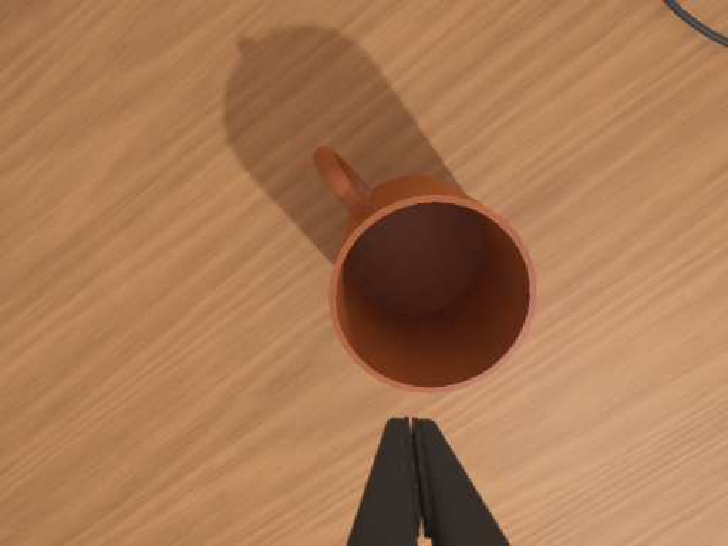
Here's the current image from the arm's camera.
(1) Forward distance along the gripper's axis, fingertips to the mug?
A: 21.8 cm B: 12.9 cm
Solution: A
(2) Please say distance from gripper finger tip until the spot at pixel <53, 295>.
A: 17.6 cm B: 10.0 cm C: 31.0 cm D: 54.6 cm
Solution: C
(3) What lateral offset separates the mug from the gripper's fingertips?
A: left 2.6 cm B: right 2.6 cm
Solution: B
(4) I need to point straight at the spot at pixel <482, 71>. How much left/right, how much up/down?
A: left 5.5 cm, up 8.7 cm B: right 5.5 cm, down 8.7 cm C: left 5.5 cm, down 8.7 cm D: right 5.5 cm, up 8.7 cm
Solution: D
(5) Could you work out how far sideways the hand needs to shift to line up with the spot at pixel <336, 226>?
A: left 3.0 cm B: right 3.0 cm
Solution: A
